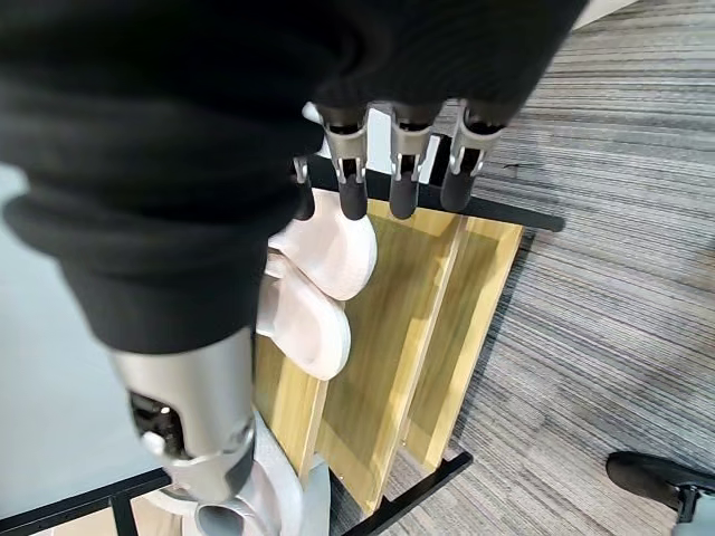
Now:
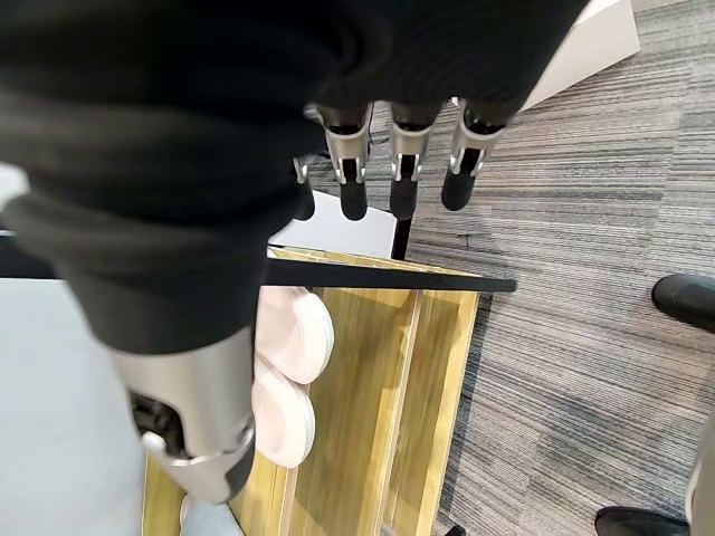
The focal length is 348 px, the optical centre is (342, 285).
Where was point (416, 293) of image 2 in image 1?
[459, 220]
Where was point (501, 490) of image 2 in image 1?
[513, 425]
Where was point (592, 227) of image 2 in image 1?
[665, 162]
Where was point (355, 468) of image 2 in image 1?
[376, 391]
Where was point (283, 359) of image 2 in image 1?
[321, 273]
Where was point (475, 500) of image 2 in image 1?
[486, 432]
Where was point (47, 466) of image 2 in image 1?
[84, 362]
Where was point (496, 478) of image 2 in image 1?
[510, 414]
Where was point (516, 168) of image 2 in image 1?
[588, 88]
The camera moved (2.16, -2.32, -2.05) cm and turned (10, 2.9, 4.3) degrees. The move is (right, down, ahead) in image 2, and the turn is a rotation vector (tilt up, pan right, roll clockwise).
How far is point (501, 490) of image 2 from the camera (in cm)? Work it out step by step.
Match in image 1: (513, 425)
Lens distortion: small
Without the rotation = (513, 425) rotated by (-10, -2.9, -4.3) degrees = (518, 483)
Disparity in x = 518 - 501 = 17 px
Pixels from centre = 518 - 342 = 176 px
Depth = (focal length * move right - pixels from centre * move ahead) / disparity = (348 * 2.16 - 176 * (-2.05)) / 17 = (751.68 - (-360.8)) / 17 = 1112.48 / 17 = 65.4 cm
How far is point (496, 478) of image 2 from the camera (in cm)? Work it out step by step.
Match in image 1: (510, 414)
Lens distortion: small
Without the rotation = (510, 414) rotated by (-10, -2.9, -4.3) degrees = (513, 471)
Disparity in x = 513 - 496 = 17 px
Pixels from centre = 513 - 342 = 171 px
Depth = (focal length * move right - pixels from centre * move ahead) / disparity = (348 * 2.16 - 171 * (-2.05)) / 17 = (751.68 - (-350.55)) / 17 = 1102.23 / 17 = 64.8 cm
